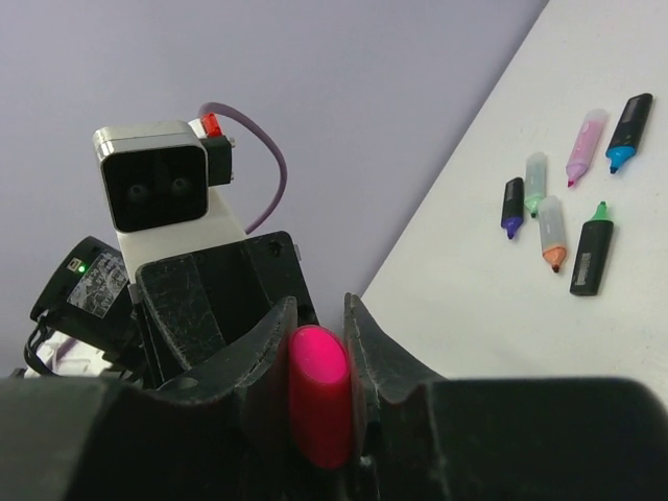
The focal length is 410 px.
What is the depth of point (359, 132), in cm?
70.2
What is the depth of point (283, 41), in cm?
64.0
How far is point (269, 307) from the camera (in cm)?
17.2
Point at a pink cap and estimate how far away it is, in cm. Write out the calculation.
Pixel: (320, 399)
Edge pixels: (320, 327), (320, 467)
Size in pixels = 467 - 327 = 140 px
True size: about 3.6 cm
Depth = focal length * true size / size in pixels = 410 * 3.6 / 140 = 10.5 cm
